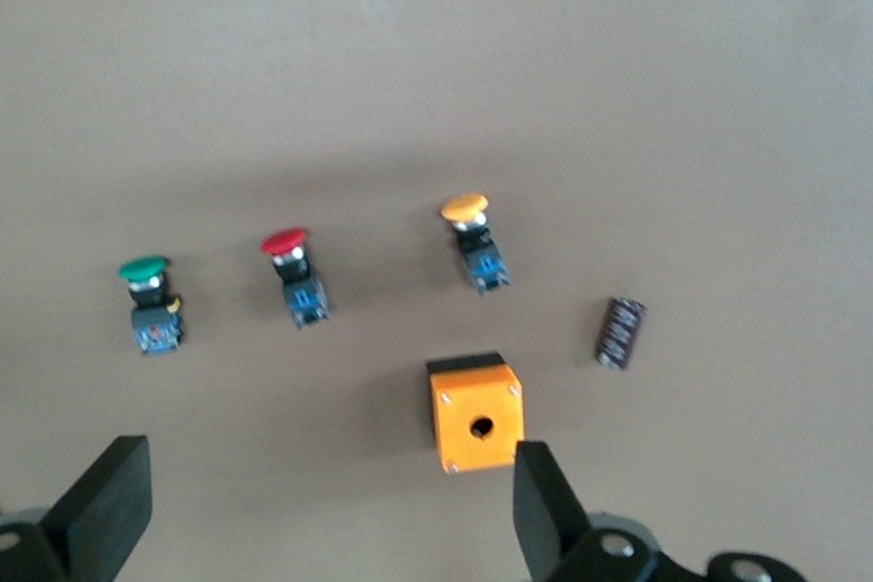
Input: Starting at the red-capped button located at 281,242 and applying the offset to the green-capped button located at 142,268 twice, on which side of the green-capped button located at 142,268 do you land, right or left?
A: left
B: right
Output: A
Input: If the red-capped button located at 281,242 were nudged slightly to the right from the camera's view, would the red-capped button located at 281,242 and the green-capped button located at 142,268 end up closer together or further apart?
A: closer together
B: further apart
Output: B
